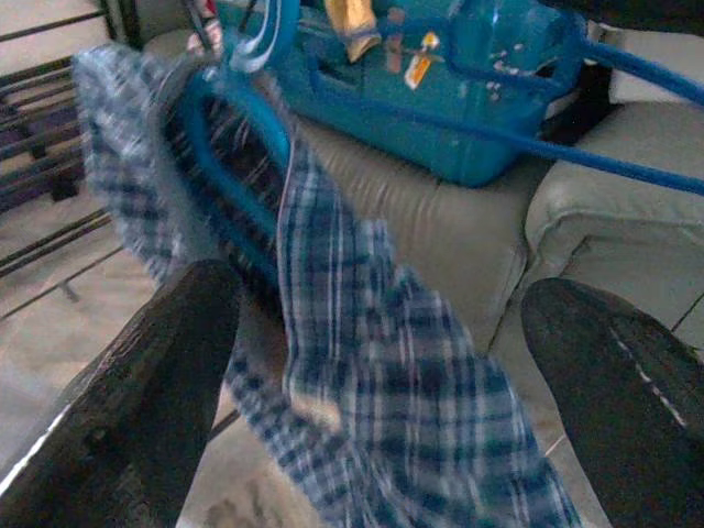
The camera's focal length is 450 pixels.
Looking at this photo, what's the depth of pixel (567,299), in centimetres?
8.7cm or so.
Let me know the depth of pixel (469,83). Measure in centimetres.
I'd estimate 54.1cm.
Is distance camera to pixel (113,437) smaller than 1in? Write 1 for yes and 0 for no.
0
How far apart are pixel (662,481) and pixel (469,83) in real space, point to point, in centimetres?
That's roughly 55.0cm.
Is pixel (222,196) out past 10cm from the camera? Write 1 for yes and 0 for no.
1
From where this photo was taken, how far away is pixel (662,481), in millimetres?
The camera is 61mm from pixel (662,481).
